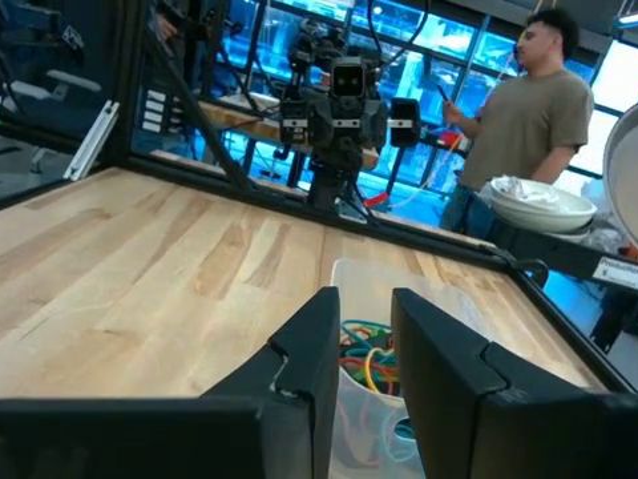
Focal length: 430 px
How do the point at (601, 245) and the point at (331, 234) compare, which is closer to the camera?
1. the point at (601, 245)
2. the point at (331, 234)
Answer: 2.
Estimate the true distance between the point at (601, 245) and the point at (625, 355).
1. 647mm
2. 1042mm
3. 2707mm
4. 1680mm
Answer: 4.
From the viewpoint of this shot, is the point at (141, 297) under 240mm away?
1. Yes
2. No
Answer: 2.
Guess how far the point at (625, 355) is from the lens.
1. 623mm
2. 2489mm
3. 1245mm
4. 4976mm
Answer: 2.
